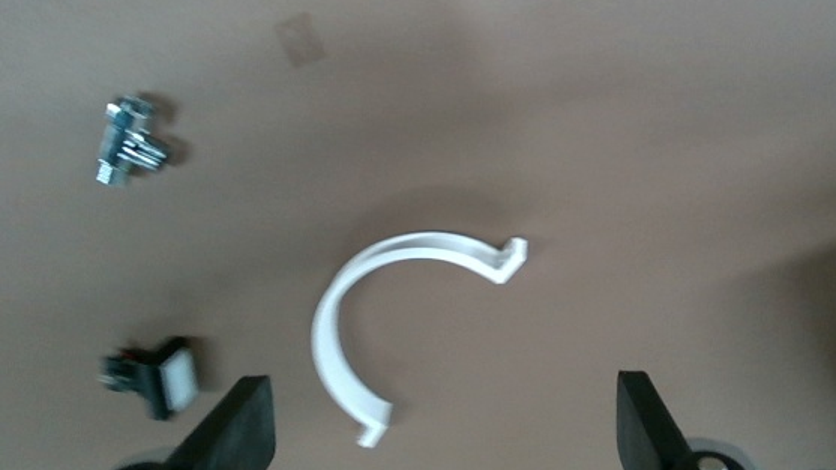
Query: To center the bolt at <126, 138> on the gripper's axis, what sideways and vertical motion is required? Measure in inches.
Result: In the gripper frame, pointing the fingers straight at the bolt at <126, 138> calls for a shift of 8.5 inches left and 2.4 inches up.
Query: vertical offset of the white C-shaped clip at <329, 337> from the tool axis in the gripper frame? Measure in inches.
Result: The up/down move of the end effector in its own frame that lines it up with the white C-shaped clip at <329, 337> is 3.3 inches down.
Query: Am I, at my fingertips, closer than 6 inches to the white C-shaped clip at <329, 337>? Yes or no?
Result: no
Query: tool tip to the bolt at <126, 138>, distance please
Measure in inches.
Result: The fingertips are 12.0 inches from the bolt at <126, 138>.
